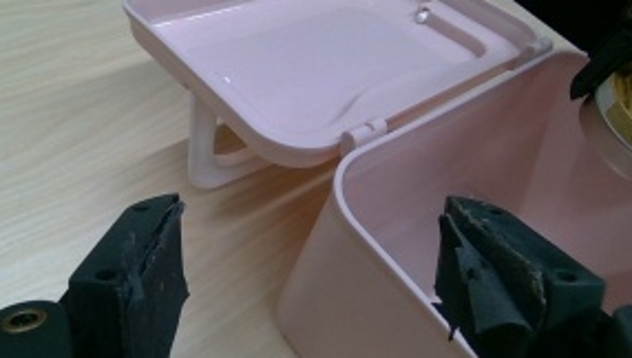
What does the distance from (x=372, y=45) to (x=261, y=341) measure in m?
0.195

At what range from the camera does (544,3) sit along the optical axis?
0.718m

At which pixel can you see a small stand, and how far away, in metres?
(206, 158), 0.280 metres

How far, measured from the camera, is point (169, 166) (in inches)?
12.67

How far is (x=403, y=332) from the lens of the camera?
179mm

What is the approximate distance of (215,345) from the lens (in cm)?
25.7

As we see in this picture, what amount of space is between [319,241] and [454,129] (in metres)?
0.106

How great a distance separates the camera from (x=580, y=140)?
321mm

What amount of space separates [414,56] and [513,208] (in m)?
0.145

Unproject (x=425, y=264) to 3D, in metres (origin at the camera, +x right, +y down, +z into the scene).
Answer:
(0.074, 0.058, 0.333)

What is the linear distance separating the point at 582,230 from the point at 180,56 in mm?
287

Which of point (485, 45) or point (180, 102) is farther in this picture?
point (180, 102)

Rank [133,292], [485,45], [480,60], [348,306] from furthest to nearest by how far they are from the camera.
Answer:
1. [485,45]
2. [480,60]
3. [348,306]
4. [133,292]

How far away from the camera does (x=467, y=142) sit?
0.960 ft

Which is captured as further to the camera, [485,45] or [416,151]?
[485,45]

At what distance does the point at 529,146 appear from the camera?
34.2 centimetres

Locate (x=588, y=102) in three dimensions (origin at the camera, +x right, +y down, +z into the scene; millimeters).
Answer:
(136, -38, 256)

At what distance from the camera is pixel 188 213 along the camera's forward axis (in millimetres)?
304
